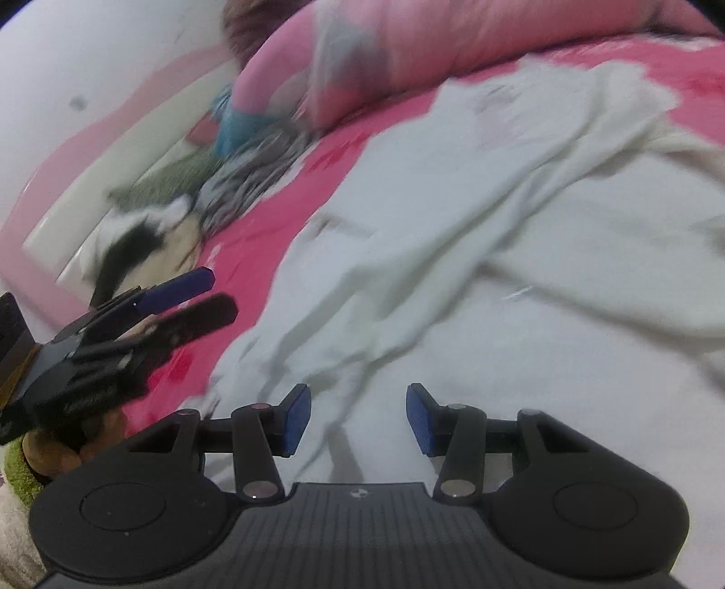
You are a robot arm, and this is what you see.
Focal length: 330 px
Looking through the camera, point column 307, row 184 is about 0.505m away.
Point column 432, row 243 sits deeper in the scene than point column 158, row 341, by 0.105m.
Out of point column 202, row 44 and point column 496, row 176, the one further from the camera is point column 202, row 44.
